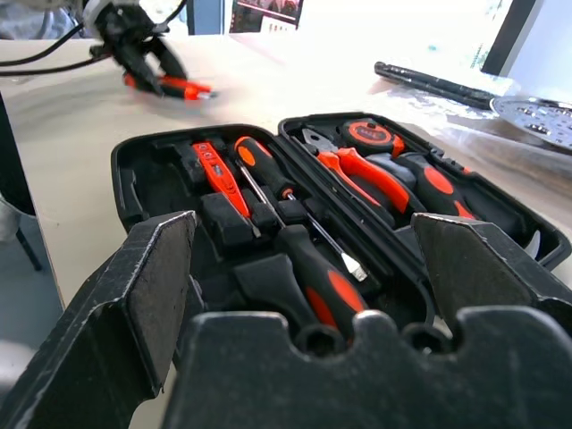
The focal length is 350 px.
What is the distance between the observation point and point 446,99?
0.524m

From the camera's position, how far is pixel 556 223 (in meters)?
0.334

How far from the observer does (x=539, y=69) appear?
572mm

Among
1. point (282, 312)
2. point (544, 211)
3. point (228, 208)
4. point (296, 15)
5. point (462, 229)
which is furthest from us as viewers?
point (296, 15)

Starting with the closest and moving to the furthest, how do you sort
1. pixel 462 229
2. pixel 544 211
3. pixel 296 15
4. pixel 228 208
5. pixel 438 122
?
pixel 462 229 < pixel 228 208 < pixel 544 211 < pixel 438 122 < pixel 296 15

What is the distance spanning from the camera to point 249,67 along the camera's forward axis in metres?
0.609

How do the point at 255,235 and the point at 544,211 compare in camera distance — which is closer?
the point at 255,235

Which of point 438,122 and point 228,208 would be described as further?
point 438,122

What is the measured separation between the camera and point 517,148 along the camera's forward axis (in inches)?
15.08

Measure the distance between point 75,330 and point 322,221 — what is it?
0.197m

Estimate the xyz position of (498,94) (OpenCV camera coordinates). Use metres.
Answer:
(0.359, -0.199, 0.578)

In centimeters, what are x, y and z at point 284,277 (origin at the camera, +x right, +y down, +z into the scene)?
(0.2, 3.5, 19.4)

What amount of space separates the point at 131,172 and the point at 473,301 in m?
0.239

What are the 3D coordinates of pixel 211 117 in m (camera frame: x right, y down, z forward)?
(-0.082, -0.113, 0.411)

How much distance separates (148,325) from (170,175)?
0.776 feet

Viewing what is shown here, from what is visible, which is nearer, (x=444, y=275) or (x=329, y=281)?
(x=444, y=275)

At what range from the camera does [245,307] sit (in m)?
0.185

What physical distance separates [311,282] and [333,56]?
2.217 feet

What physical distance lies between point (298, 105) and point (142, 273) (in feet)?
1.514

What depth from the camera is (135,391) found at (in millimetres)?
64

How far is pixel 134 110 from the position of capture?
39.6 cm

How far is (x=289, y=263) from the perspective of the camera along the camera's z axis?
203mm

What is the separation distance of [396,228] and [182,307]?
0.212 metres
